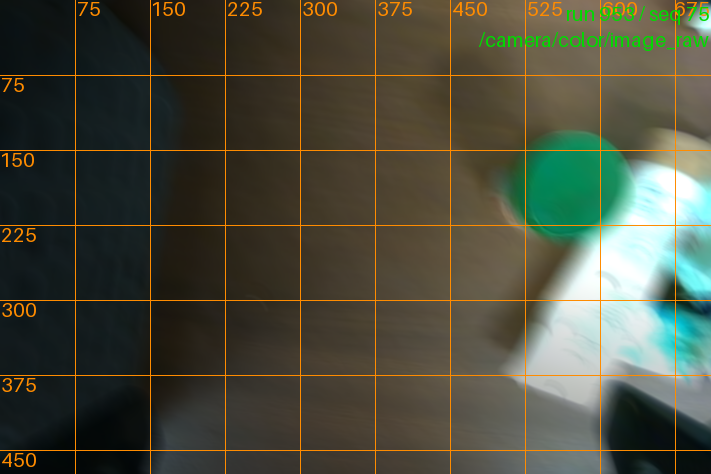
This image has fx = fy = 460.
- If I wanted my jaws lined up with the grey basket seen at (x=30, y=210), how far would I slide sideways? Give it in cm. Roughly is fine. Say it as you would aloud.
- Left by sixteen centimetres
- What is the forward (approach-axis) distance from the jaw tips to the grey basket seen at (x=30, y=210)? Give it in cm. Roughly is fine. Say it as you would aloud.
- Twelve centimetres
